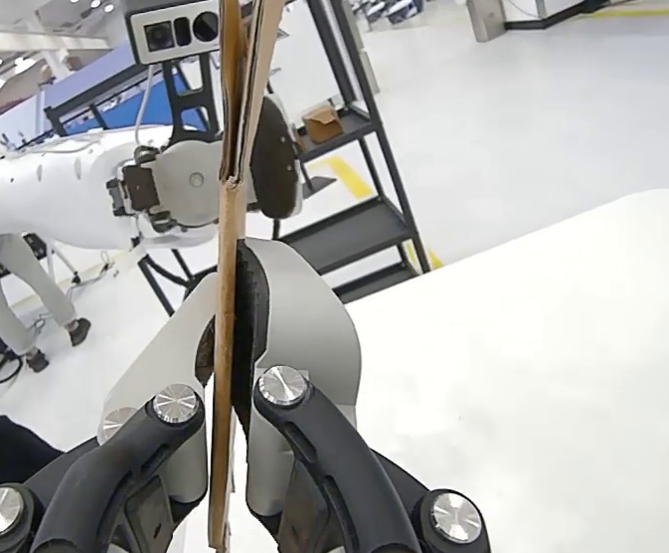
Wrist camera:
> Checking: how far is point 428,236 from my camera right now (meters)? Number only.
2.20
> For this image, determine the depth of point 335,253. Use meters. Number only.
1.45
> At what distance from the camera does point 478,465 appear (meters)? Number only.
0.38
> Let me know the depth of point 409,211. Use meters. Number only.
1.44
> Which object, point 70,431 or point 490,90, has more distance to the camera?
point 490,90
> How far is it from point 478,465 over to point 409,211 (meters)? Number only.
1.11
